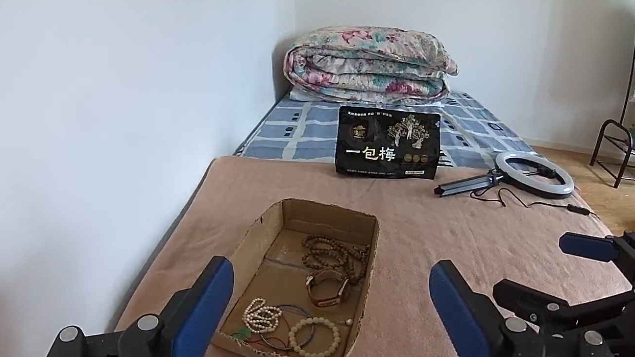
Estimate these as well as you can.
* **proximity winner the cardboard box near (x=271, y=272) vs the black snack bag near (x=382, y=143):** the cardboard box
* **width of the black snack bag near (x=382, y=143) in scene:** 15.1 cm
